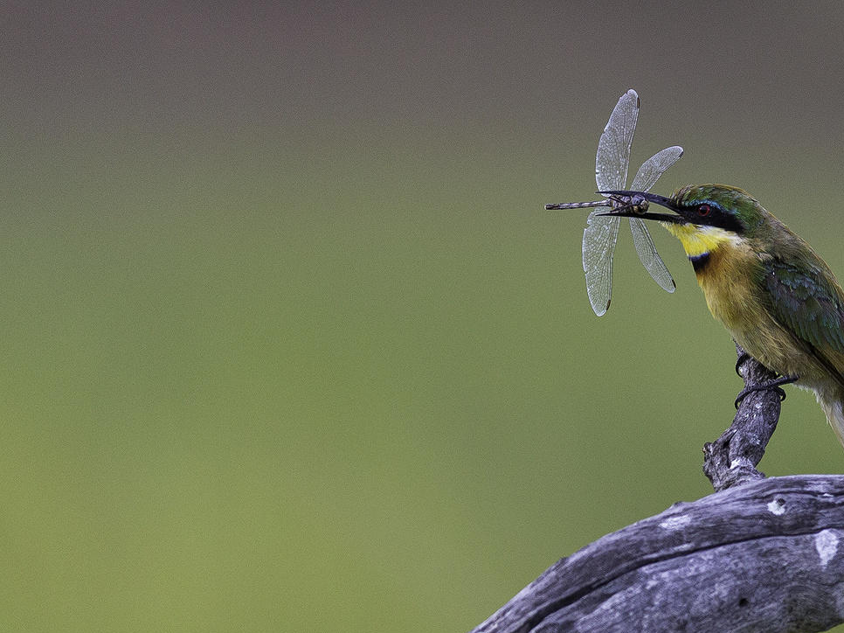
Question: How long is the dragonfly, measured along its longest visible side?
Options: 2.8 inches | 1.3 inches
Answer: 2.8 inches

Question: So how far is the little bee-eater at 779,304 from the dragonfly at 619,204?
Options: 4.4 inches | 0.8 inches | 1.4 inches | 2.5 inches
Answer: 2.5 inches

